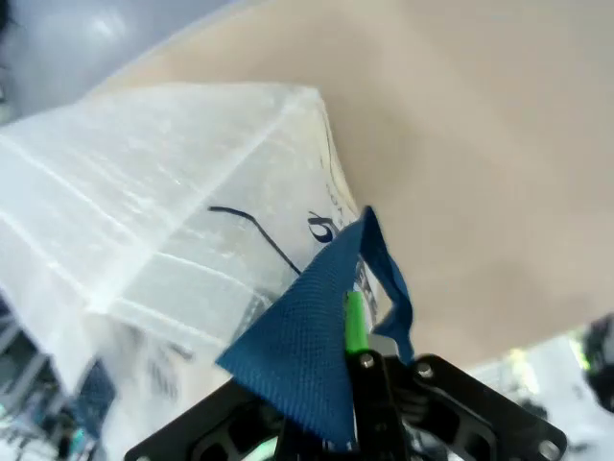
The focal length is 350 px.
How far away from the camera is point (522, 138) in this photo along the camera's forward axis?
1.060 ft

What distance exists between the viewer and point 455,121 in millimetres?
329

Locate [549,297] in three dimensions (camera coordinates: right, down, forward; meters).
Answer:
(0.349, 0.079, 0.403)

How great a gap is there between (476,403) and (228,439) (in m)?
0.069

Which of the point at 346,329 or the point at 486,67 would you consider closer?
the point at 346,329

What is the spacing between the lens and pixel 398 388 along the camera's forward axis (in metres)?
0.096

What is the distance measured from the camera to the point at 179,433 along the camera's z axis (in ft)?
0.258

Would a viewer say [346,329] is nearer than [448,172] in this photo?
Yes

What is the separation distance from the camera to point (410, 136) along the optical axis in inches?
13.56

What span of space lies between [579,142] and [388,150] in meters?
0.244

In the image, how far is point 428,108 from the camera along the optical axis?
1.076 feet

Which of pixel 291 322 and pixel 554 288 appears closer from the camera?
pixel 291 322

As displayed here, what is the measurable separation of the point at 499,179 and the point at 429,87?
0.426 ft

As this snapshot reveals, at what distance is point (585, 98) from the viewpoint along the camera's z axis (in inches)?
11.23

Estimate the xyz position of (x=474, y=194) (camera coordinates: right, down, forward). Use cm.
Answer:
(19.5, -5.2, 36.0)

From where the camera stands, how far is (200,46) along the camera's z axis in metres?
0.332

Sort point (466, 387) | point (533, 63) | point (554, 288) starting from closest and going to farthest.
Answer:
point (466, 387) < point (533, 63) < point (554, 288)

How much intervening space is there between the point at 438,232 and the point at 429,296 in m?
0.089

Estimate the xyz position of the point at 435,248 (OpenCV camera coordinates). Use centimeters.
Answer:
(15.9, 0.9, 39.5)

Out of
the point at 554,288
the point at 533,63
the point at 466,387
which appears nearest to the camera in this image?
the point at 466,387

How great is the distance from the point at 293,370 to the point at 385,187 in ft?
1.022

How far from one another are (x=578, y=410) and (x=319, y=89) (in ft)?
2.682

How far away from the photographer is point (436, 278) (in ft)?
1.352
